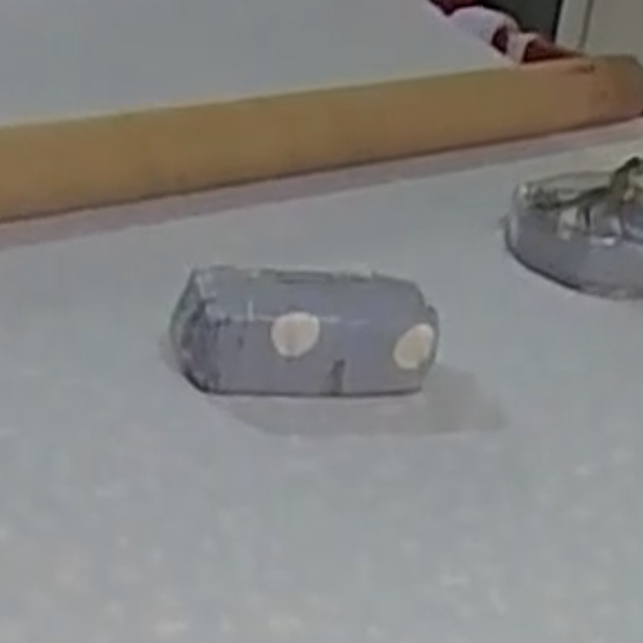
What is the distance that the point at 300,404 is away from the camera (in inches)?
50.93

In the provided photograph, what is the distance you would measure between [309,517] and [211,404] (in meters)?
0.20

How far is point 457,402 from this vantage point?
4.348 feet

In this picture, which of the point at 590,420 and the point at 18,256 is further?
the point at 18,256

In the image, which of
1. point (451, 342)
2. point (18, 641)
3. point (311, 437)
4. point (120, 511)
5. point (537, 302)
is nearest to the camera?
point (18, 641)

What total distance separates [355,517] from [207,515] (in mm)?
125

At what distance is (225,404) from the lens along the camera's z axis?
1278 millimetres

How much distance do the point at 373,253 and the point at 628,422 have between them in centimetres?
41.2

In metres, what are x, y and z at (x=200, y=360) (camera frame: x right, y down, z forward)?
(-0.113, 0.036, 1.285)

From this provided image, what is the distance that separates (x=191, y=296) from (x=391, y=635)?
40.7cm

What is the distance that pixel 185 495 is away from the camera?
1.12 m

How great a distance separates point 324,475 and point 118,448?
17.9 centimetres

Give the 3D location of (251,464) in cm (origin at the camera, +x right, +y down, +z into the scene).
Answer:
(-6.0, 12.3, 118.2)

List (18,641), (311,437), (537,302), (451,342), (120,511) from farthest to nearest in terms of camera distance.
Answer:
(537,302) → (451,342) → (311,437) → (120,511) → (18,641)

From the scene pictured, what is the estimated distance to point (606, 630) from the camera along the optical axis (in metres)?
1.04

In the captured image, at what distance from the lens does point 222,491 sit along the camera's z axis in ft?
3.73

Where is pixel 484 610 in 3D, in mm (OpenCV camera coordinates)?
(124, 221, 1051)

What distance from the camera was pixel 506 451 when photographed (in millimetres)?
1251

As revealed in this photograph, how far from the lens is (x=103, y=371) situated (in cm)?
132.5

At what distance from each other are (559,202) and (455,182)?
0.33 meters

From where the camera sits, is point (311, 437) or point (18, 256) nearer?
point (311, 437)

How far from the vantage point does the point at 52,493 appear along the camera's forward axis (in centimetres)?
112.4

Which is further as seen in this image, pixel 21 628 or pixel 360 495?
pixel 360 495
